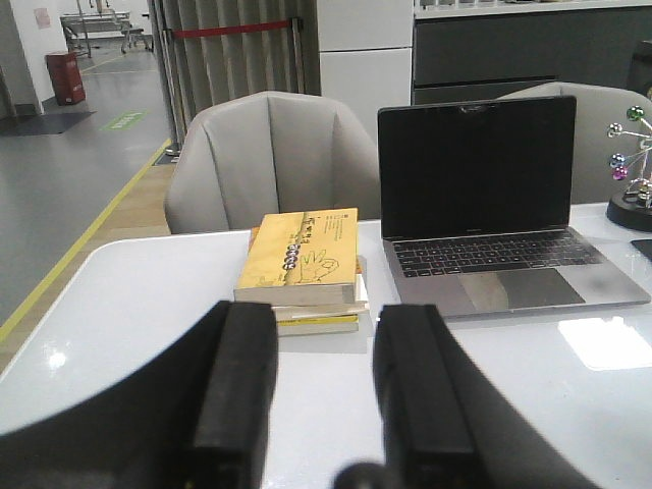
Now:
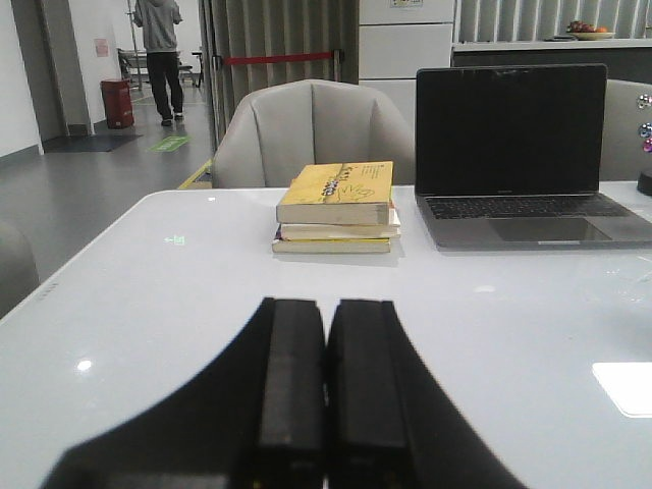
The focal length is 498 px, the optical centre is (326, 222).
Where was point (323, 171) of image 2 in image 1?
[283, 225]
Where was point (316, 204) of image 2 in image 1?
[276, 286]
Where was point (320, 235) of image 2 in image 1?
[283, 317]
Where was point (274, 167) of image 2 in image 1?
[234, 195]
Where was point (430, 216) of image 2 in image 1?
[399, 272]
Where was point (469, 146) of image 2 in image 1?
[436, 186]
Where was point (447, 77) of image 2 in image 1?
[411, 116]
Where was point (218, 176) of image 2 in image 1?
[174, 212]
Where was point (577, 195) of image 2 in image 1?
[547, 231]
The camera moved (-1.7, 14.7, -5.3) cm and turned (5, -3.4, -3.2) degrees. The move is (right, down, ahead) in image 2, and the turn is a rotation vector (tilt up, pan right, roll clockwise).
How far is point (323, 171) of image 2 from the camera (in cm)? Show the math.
In image 1: (283, 225)
Lens distortion: small
Without the rotation = (283, 225) rotated by (-5, 3.4, 3.2) degrees = (311, 267)
Shift in y = 267 - 171 = 96 px
Pixels from centre = 267 - 222 = 45 px
Depth = (focal length * move down - pixels from centre * move ahead) / shift = (498 * 14.7 - 45 * (-5.3)) / 96 = (7320.6 - (-238.5)) / 96 = 7559.1 / 96 = 78.7 cm
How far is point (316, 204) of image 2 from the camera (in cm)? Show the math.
In image 1: (276, 286)
Lens distortion: small
Without the rotation = (276, 286) rotated by (-5, 3.4, 3.2) degrees = (300, 328)
Shift in y = 328 - 204 = 124 px
Pixels from centre = 328 - 222 = 106 px
Depth = (focal length * move down - pixels from centre * move ahead) / shift = (498 * 14.7 - 106 * (-5.3)) / 124 = (7320.6 - (-561.8)) / 124 = 7882.4 / 124 = 63.6 cm
